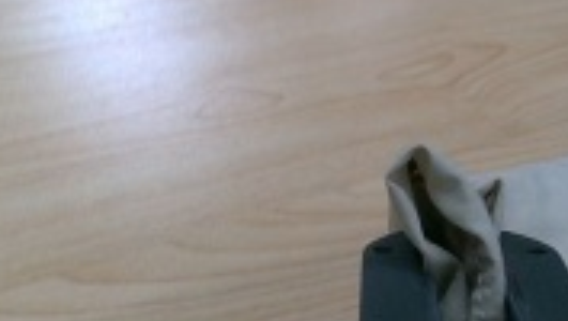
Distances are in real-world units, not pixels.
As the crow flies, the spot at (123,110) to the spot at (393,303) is 177 mm.
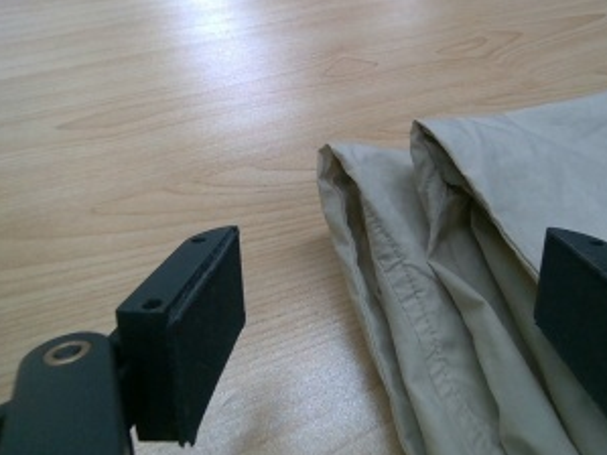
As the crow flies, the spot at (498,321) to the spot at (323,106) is 137 mm.
